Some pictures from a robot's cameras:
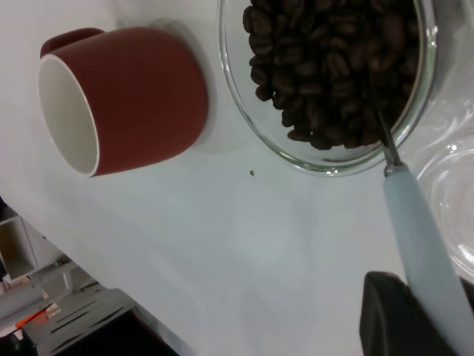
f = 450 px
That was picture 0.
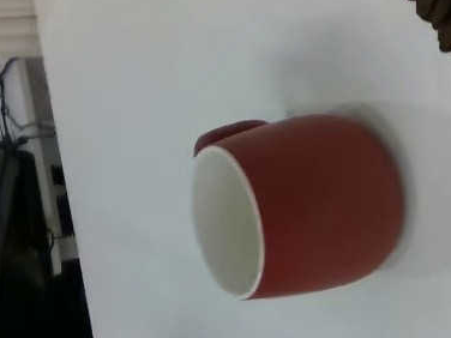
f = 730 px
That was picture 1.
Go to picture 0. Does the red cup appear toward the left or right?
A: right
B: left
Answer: B
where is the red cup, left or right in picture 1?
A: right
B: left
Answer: A
